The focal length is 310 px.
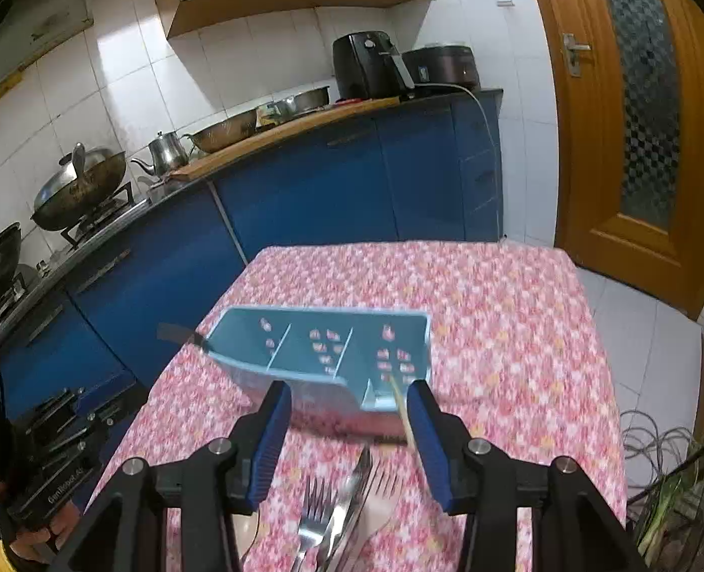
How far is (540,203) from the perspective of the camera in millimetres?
1231

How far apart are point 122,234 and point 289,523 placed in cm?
56.8

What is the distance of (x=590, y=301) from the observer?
1.01m

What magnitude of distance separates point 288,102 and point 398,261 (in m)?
0.78

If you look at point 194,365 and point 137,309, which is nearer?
point 194,365

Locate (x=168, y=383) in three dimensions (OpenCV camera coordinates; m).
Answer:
(-0.265, 0.135, 0.371)

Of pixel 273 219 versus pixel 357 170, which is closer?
pixel 273 219

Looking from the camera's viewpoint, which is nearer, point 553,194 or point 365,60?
point 365,60

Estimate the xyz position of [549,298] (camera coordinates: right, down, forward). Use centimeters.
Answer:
(25.1, 1.1, 33.6)

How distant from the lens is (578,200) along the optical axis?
1.02 m

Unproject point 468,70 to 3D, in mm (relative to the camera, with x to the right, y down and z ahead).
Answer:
(477, -904, 979)

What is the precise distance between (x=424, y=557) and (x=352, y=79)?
4.083ft

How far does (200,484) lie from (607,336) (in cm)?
128.9

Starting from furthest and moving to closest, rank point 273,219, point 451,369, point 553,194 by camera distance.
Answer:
1. point 553,194
2. point 273,219
3. point 451,369

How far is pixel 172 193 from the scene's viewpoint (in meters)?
0.50

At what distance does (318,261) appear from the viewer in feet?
1.75

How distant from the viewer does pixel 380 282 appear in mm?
440

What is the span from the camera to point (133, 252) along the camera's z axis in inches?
19.71

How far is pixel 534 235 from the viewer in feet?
4.42

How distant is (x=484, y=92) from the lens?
999 millimetres

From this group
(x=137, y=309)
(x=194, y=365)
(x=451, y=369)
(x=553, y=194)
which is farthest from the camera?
(x=553, y=194)

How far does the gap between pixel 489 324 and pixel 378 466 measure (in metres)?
0.20

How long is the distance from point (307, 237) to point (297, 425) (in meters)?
0.56
